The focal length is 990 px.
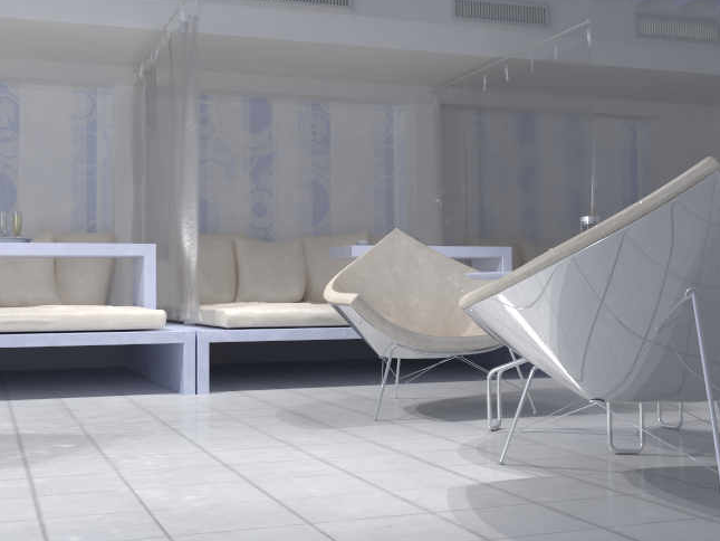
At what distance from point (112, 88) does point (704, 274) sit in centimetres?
528

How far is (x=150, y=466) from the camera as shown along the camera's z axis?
2735 millimetres

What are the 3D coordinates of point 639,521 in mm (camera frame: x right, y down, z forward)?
(574, 515, 2074)

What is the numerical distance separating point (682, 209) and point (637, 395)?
491 mm

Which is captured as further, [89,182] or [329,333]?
[89,182]

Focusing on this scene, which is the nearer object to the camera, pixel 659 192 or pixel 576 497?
pixel 659 192

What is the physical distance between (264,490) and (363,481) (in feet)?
0.87

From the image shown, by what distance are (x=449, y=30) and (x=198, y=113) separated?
2.19 metres

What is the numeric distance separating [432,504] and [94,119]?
16.7 ft

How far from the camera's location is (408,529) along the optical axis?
2.01m

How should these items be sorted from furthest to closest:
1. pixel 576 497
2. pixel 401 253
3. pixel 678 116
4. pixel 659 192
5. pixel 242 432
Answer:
pixel 678 116
pixel 401 253
pixel 242 432
pixel 576 497
pixel 659 192

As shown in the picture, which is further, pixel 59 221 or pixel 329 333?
pixel 59 221

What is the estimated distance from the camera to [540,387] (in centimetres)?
493

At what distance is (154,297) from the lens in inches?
212

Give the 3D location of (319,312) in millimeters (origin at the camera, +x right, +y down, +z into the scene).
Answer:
(-199, 206, 4887)

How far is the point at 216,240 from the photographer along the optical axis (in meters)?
6.72

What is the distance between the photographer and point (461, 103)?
6.93m

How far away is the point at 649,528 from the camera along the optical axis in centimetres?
202

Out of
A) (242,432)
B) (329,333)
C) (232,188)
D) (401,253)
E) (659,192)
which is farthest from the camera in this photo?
(232,188)

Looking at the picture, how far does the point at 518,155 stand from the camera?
6.26 m

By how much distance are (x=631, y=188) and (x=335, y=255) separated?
3272 mm

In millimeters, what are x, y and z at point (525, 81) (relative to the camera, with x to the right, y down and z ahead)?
(1026, -1177, 6153)

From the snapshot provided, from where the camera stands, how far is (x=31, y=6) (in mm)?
5398
